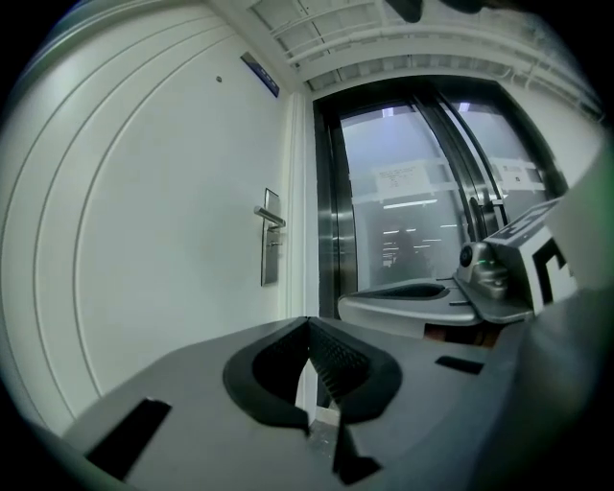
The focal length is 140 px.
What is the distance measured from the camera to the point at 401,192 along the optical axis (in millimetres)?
707

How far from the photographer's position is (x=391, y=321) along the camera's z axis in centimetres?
7.8

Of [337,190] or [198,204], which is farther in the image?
[337,190]

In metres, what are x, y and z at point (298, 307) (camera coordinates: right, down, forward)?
(-0.029, 0.229, 0.512)

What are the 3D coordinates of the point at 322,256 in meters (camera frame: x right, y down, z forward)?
(0.084, 0.055, 0.746)

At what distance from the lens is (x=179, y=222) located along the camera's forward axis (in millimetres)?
229

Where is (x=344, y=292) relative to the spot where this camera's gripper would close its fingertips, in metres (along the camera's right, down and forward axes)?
(0.209, 0.215, 0.676)

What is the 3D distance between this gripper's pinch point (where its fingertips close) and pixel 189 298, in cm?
27.5

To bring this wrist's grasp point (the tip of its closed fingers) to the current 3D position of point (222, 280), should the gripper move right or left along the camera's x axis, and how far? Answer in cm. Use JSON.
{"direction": "left", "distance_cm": 20.6}

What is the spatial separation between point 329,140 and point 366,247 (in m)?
0.84

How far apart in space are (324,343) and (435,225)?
2.820 ft

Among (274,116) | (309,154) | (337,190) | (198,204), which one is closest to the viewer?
(198,204)

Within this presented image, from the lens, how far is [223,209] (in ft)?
1.05

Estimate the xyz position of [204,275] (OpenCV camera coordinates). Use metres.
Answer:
(-0.218, 0.064, 0.270)

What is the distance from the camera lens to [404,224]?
0.69 metres

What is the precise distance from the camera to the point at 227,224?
1.094 feet

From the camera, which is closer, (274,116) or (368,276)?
(274,116)

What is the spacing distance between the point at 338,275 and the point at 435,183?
77.0 centimetres

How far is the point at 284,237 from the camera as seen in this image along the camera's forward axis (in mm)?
509

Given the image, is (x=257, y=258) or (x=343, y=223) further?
(x=343, y=223)

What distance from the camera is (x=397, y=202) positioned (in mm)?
714

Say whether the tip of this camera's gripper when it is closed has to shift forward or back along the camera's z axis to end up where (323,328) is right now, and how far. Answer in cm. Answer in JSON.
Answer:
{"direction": "back", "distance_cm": 2.3}

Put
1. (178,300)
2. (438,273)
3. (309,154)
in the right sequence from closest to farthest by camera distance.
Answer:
(178,300), (438,273), (309,154)

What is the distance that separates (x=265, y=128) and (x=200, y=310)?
64.2 cm

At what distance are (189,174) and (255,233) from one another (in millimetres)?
235

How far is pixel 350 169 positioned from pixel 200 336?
107.4 cm

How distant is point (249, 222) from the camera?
40.0 centimetres
